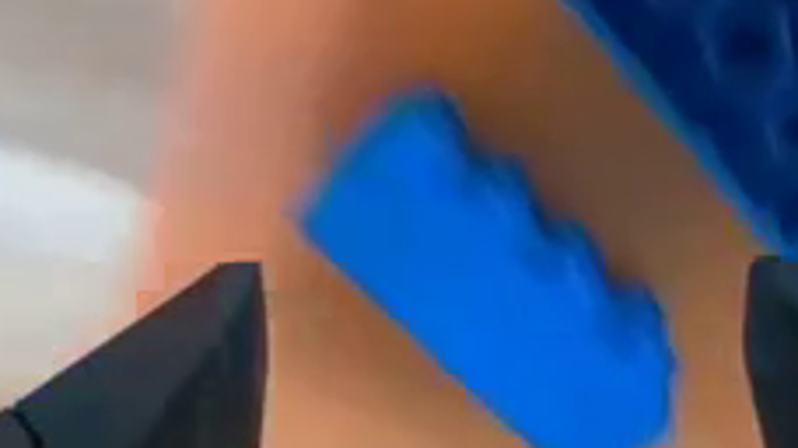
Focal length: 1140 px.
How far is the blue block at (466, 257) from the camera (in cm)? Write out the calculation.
Actual size ≈ 6.6 cm
Edge pixels: (354, 147), (657, 443)
Size in the image = √((657 - 354)² + (443 - 147)²) = 424 px
Depth = focal length · actual size / size in the image = 1140 · 6.6 / 424 = 17.7 cm
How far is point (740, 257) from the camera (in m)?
0.20
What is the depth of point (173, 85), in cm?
20.7
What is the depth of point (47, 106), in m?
0.21
